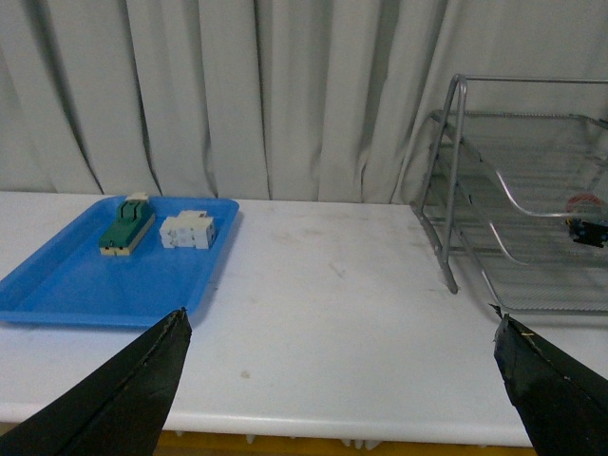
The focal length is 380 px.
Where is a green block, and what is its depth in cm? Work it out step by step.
Location: (124, 233)
Opposite edges: (114, 220), (142, 237)
Apparent size = √((142 − 114)² + (237 − 220)²) = 33 px
True size ≈ 5.4 cm
Distance from the camera = focal length × true size / apparent size = 380 × 5.4 / 33 = 62.2 cm
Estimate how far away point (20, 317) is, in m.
0.442
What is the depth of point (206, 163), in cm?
72.1
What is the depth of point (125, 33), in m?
0.596
